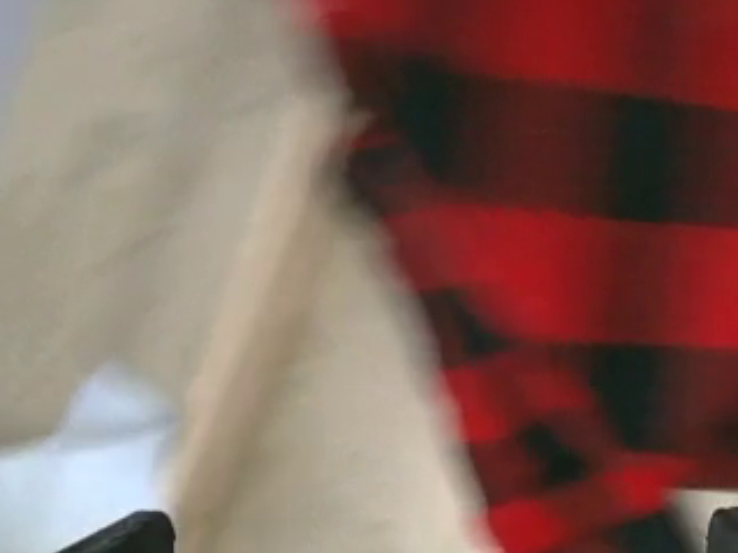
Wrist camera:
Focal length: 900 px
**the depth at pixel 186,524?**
around 51.8cm

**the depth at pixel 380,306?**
around 47.0cm

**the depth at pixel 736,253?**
around 28.4cm

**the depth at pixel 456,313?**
around 40.6cm

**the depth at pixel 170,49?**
around 54.2cm

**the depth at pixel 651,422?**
around 29.8cm

